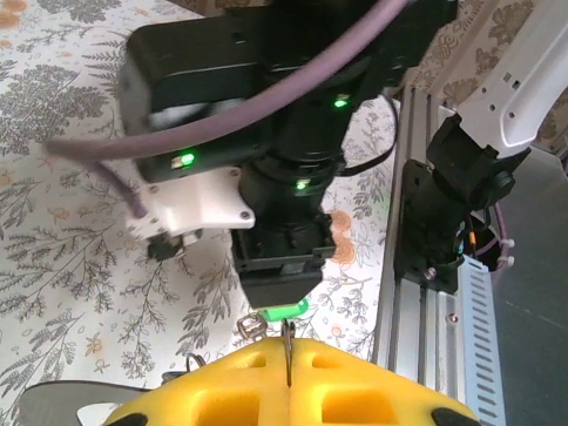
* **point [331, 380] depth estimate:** 0.07 m.
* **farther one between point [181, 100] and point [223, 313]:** Point [223, 313].
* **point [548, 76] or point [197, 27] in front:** Point [197, 27].
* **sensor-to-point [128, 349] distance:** 0.35 m.
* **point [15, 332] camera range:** 0.33 m.
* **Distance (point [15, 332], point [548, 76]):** 0.46 m.
